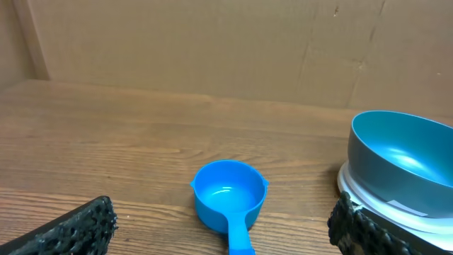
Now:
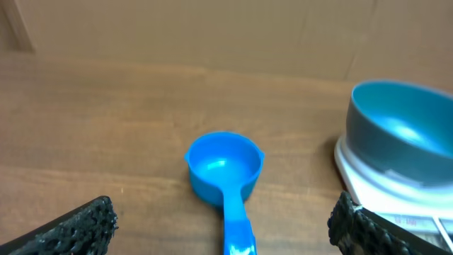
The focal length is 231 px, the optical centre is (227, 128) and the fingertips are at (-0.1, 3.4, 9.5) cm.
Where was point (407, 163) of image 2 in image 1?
[408, 192]
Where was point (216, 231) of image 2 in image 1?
out of view
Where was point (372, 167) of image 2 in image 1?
[375, 196]
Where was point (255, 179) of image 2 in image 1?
[259, 207]
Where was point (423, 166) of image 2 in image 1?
[424, 196]
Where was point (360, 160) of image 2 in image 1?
[363, 189]
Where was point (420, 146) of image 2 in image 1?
[420, 175]
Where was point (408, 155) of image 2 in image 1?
[408, 184]
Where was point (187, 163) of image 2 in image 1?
[192, 190]
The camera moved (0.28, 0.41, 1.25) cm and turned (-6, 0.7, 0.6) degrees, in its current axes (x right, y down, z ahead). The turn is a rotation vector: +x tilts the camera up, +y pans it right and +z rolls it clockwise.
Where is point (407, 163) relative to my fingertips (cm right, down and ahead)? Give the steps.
Same point in image 1: (408, 192)
Lens distortion: small
With the camera's turn undone = (408, 192) rotated by (6, -0.7, -0.6) degrees = (400, 164)
Shift in x = 400 - 407 = -7 px, too small to triangulate
Depth by eye ≈ 23.8 cm
Right of the camera ≈ 18.8 cm
Down from the camera ≈ 3.7 cm
From the fingertips = (right, down, depth) - fingertips = (18.8, 3.7, 23.8) - (-0.1, 3.4, 9.5) = (18.9, 0.3, 14.3) cm
Would the fingertips close on that exact spot? no
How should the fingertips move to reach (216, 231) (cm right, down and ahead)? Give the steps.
Same point in image 1: out of view, so can't triangulate
Depth by eye ≈ 24.1 cm
Right of the camera ≈ -1.2 cm
Down from the camera ≈ 10.9 cm
From the fingertips = (right, down, depth) - fingertips = (-1.2, 10.9, 24.1) - (-0.1, 3.4, 9.5) = (-1.1, 7.5, 14.6) cm
Would the fingertips close on that exact spot? no
